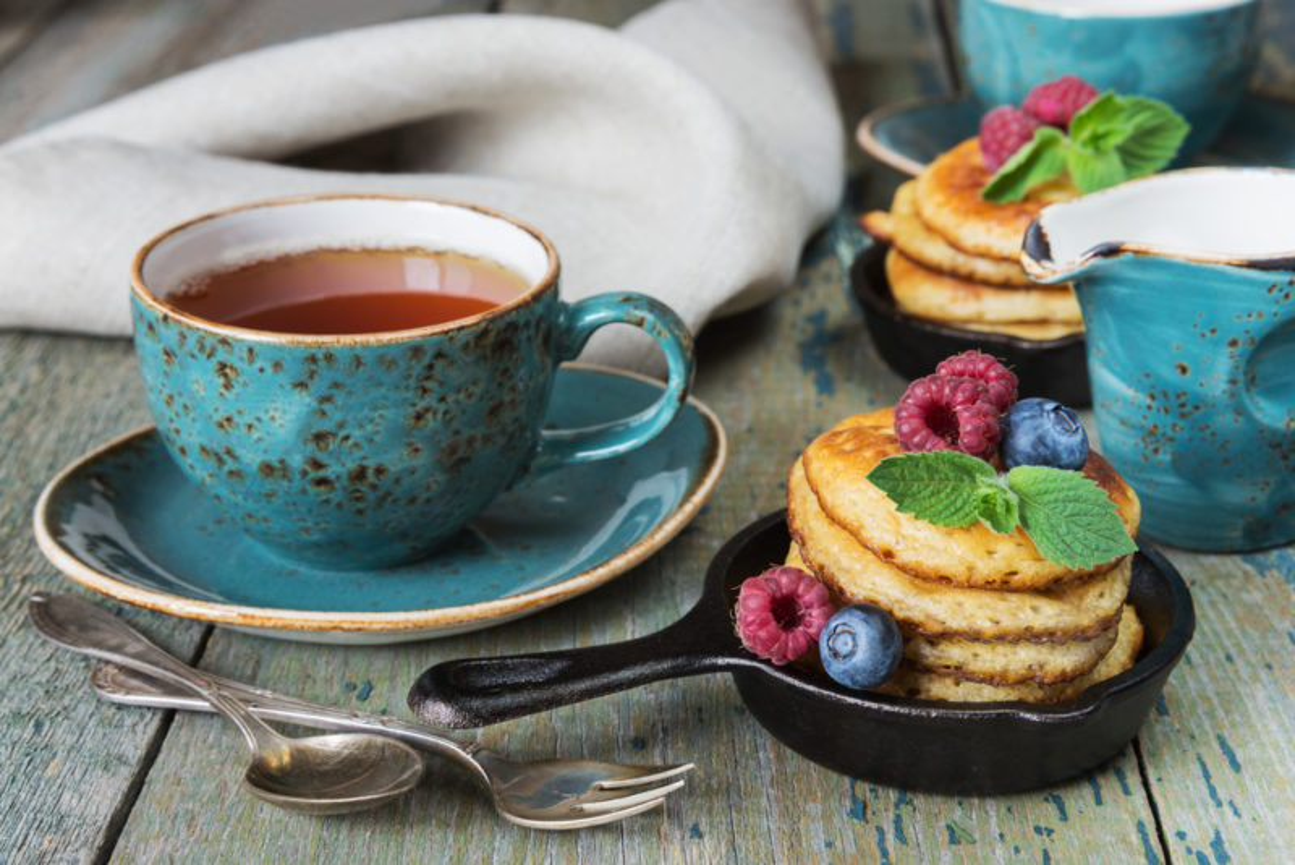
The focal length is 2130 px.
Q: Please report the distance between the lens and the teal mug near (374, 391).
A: 44.4 cm
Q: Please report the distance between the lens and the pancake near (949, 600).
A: 41.2 cm
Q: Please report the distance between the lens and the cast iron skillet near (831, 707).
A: 40.7 cm
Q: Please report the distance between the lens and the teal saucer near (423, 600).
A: 46.9 cm
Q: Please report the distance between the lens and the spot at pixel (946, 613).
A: 41.0 cm
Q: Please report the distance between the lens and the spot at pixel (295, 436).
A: 44.8 cm
